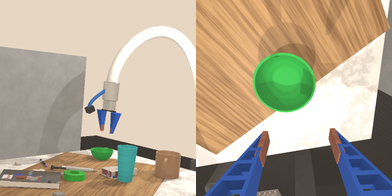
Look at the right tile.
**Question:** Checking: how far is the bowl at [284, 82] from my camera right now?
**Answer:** 0.190 m

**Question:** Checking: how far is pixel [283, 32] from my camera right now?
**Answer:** 0.159 m

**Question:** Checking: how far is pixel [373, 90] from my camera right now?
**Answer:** 0.200 m

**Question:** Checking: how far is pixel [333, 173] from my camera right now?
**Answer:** 1.858 m

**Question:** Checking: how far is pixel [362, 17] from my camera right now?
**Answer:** 0.149 m

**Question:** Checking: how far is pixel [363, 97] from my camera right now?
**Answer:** 0.207 m

